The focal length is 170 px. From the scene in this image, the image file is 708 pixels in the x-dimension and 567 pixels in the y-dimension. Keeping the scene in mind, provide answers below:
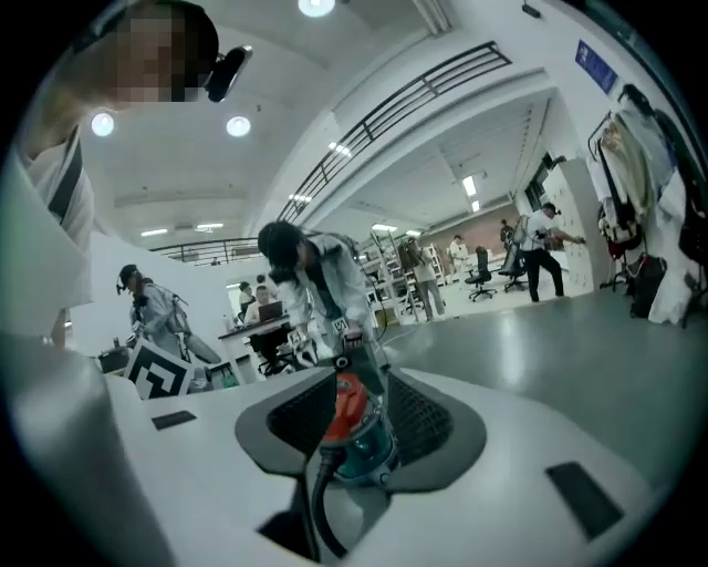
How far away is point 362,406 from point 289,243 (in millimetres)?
680

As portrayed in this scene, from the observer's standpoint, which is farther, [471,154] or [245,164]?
[245,164]

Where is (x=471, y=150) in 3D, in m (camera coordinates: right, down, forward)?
(2.001, -2.413, 2.128)

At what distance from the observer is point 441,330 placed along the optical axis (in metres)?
1.805

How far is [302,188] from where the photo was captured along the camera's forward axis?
3769mm

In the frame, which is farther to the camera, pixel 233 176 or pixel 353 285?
pixel 233 176

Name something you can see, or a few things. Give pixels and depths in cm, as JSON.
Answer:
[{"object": "vacuum cleaner", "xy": [357, 426], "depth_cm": 45.8}]

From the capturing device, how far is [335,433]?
1.400ft

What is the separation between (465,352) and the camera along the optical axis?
1185 mm

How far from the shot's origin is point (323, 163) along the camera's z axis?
120.31 inches

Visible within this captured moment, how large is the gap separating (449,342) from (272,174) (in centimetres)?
618.6

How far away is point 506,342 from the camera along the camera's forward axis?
104.2 centimetres

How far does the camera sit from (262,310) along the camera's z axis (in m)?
1.762

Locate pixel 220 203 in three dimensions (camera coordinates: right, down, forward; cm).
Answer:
(-514.0, -310.9, 482.6)

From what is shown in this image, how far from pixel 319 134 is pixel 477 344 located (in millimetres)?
5163

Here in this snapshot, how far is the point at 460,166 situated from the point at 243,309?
185.53 inches

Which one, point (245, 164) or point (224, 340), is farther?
point (245, 164)

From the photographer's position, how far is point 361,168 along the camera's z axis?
2.322m
